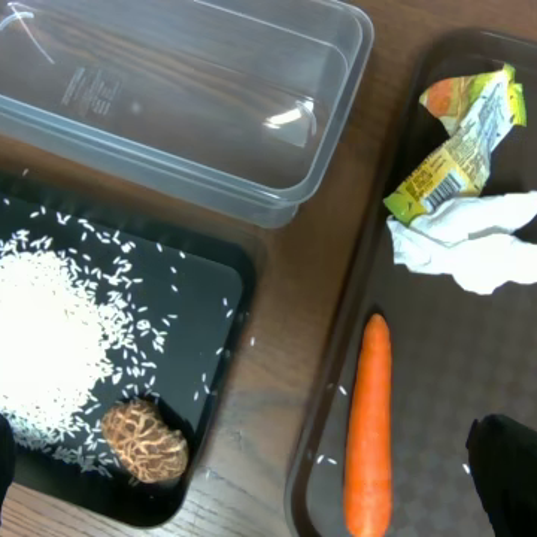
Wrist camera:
Question: A robot computes the horizontal offset from the orange carrot to the white tissue in image pixels, with x increasing rightward. Is that offset positive or negative?
Answer: Positive

Question: Sweeping across the image from its left edge, which of the white tissue or the orange carrot would the gripper draw level with first?
Answer: The orange carrot

